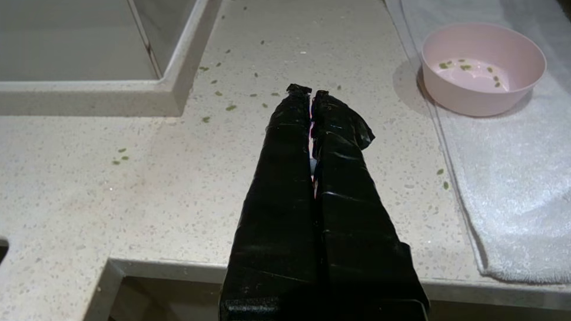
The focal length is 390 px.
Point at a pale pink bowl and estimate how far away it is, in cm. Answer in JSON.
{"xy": [485, 63], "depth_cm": 45.4}
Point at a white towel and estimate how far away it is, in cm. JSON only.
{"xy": [548, 160], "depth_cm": 36.1}
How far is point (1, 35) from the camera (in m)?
0.406
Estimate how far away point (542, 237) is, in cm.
31.1
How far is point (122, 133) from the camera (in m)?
0.439
